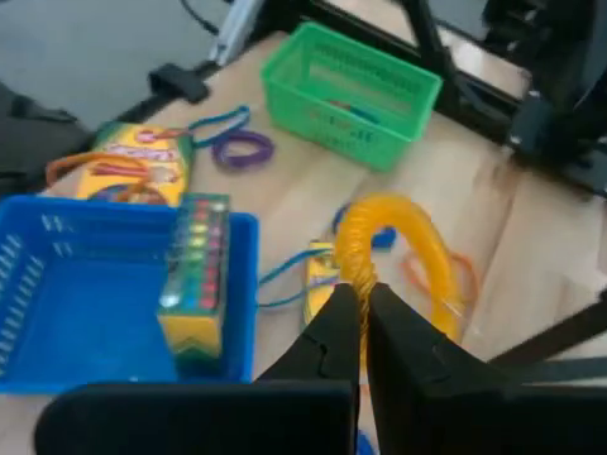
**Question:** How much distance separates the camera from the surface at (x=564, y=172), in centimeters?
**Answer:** 40.8 centimeters

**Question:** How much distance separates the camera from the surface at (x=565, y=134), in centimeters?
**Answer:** 41.3 centimeters

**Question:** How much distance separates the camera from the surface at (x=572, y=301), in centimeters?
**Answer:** 34.5 centimeters

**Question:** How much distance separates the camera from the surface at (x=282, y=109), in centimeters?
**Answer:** 38.5 centimeters

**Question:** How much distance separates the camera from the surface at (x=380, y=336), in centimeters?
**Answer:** 7.9 centimeters

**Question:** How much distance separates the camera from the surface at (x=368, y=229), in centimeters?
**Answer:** 11.6 centimeters

